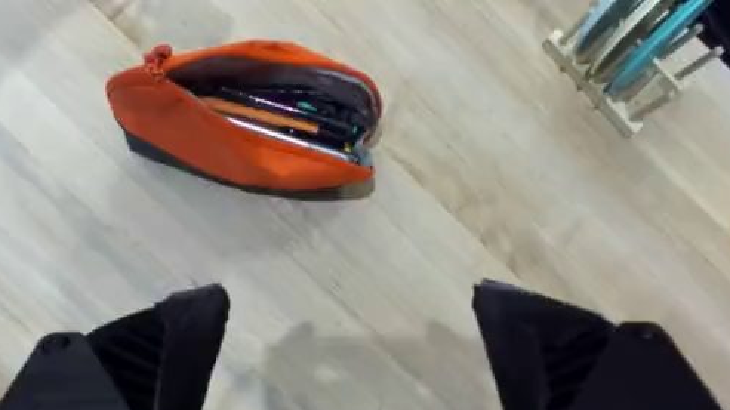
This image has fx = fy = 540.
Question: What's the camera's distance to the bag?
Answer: 0.419 m

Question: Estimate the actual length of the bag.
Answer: 0.226 m

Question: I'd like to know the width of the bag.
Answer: 0.118 m

